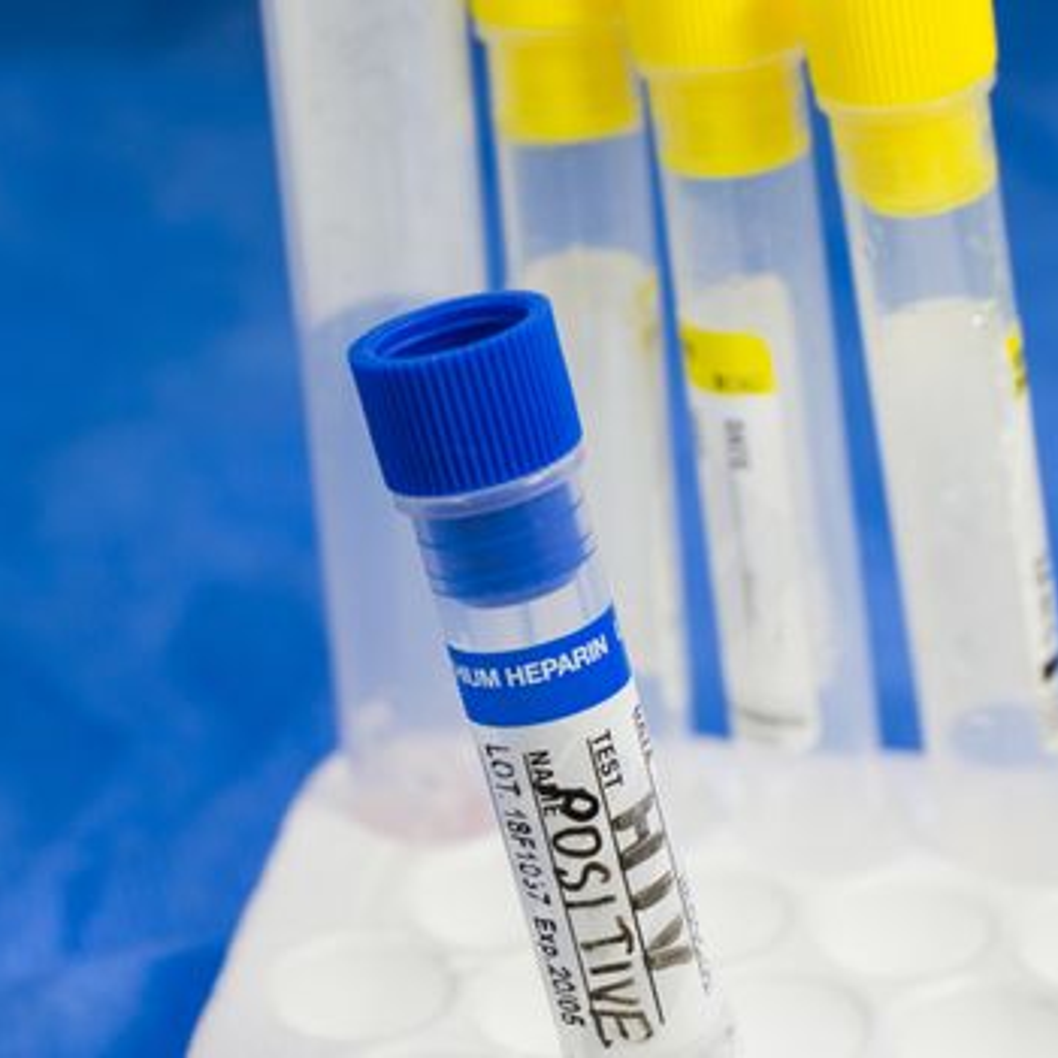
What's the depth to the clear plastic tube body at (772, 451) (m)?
0.398 m.
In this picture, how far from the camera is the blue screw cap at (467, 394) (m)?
0.330 m.
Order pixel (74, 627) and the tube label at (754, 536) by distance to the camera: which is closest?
The tube label at (754, 536).
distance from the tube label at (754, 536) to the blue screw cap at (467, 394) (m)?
0.077 m.
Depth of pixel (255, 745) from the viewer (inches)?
18.6 in.
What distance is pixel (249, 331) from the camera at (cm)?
54.0 cm.
